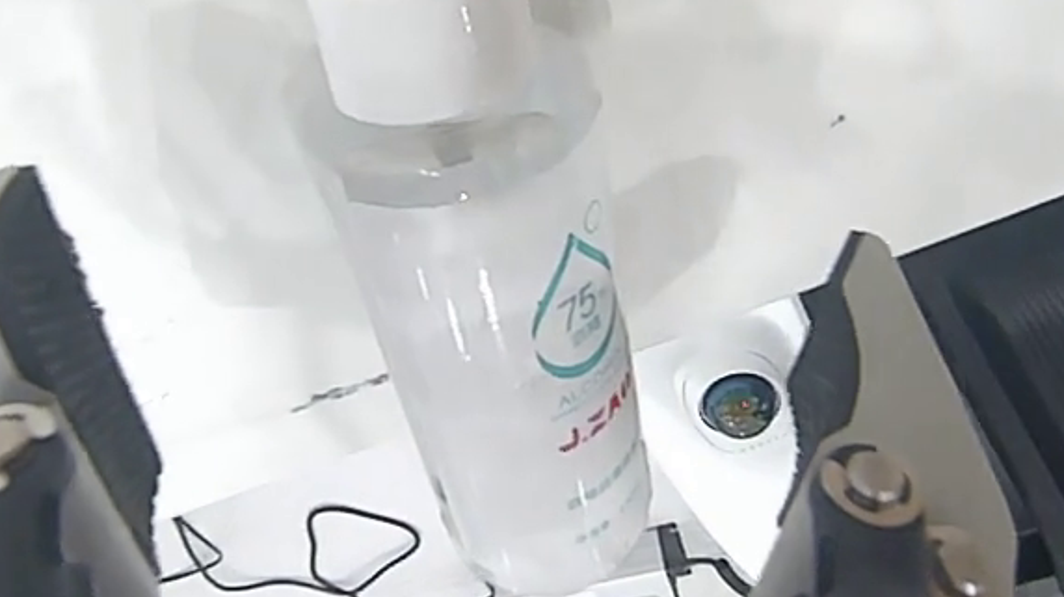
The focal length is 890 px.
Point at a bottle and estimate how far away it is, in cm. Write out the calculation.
Location: (443, 114)
Edge pixels: (318, 176), (589, 75)
Apparent size = sqrt((589 - 318)^2 + (176 - 75)^2) = 289 px
Real size: about 3.7 cm
Depth = focal length * real size / apparent size = 890 * 3.7 / 289 = 11.4 cm
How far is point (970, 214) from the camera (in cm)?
15.5
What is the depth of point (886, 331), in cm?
10.8
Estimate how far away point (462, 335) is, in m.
0.119
